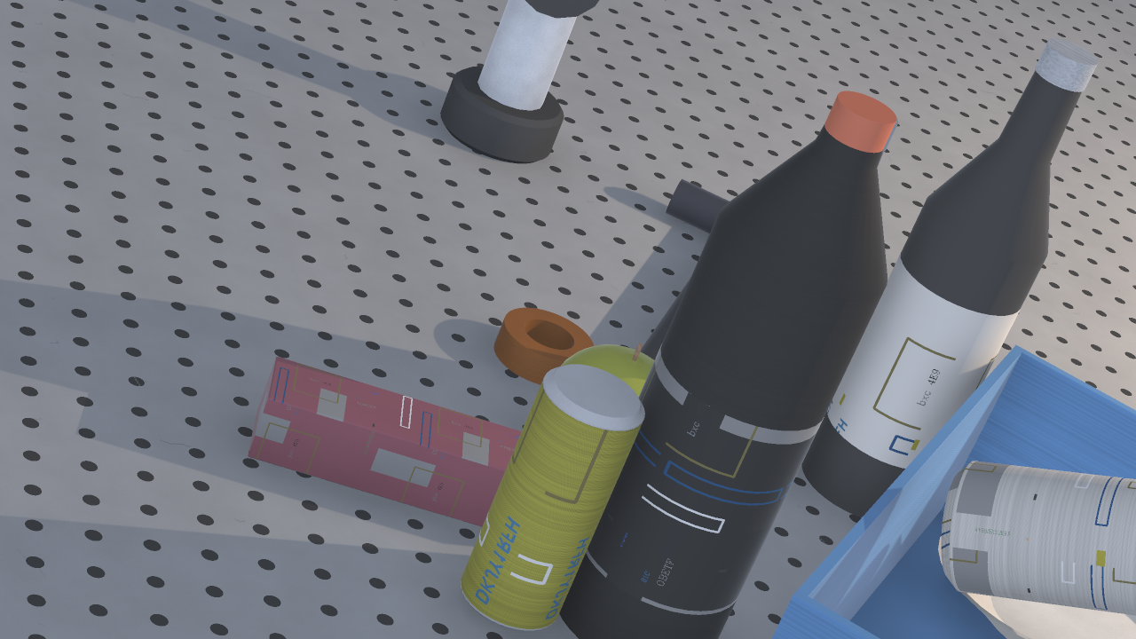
Checking point <981, 389> against the bottle at <740, 388>, the farther from the camera turns out to be point <981, 389>.
Looking through the camera, point <752, 306> is about 1.21 m away.
From the camera's viewpoint, the closer of point <611, 0> and the box at <381, 442> is the box at <381, 442>.
In this image, the depth of the can at <551, 497> is roughly 1.25 m.
